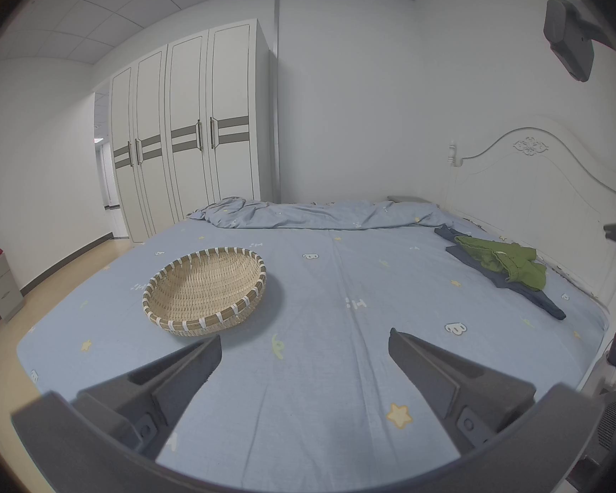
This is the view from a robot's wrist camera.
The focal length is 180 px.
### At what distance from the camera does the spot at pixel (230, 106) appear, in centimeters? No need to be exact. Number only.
107

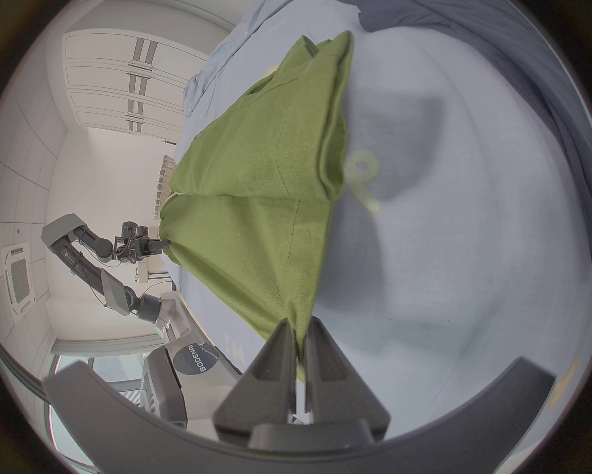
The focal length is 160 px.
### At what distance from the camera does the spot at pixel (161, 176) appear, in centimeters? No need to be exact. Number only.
45

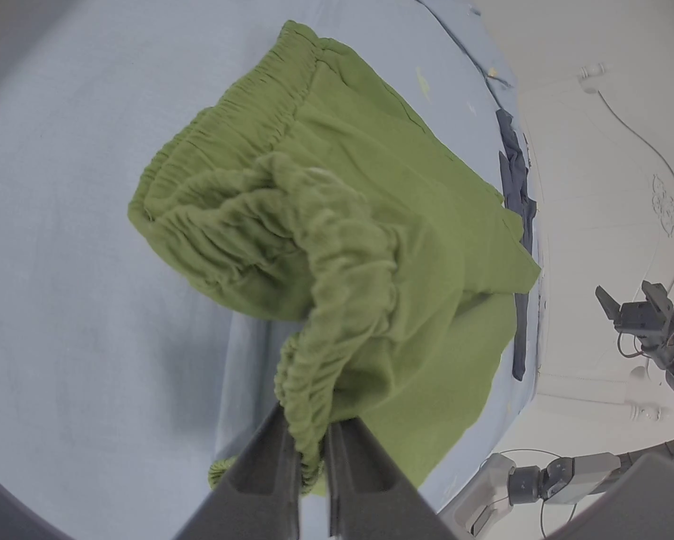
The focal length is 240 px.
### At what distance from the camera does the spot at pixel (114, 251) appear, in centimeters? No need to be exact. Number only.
7

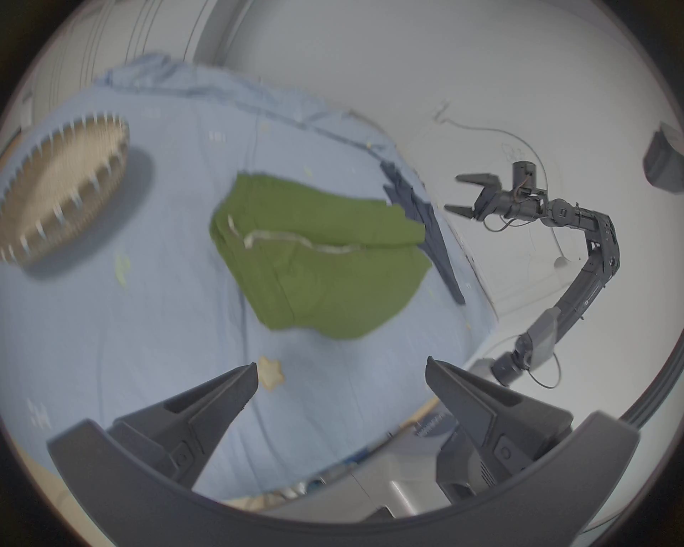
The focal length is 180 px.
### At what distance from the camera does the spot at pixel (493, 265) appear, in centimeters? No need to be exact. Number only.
78

